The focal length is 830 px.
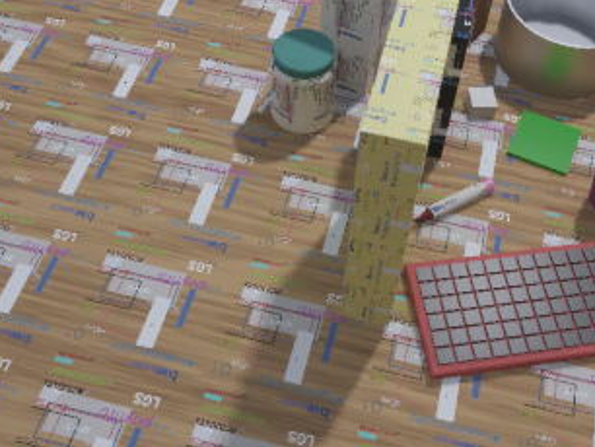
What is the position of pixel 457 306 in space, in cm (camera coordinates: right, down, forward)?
(16.8, 8.6, 85.7)

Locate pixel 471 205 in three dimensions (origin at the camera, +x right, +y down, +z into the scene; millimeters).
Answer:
(203, -21, 950)

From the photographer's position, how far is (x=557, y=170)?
97.2 centimetres

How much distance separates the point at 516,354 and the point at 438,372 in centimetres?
8.3

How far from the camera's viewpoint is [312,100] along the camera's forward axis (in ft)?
3.121

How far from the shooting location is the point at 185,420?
2.652ft

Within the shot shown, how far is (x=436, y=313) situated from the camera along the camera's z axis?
85.6cm

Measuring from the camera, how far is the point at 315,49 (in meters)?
0.934

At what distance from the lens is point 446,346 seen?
32.88 inches

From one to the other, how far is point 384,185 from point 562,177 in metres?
0.394

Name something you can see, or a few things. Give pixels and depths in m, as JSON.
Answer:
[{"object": "tile", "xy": [545, 142], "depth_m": 0.995}, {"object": "marker", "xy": [457, 201], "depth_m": 0.934}]

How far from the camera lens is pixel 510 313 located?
852 millimetres

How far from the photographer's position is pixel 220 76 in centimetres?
105.8
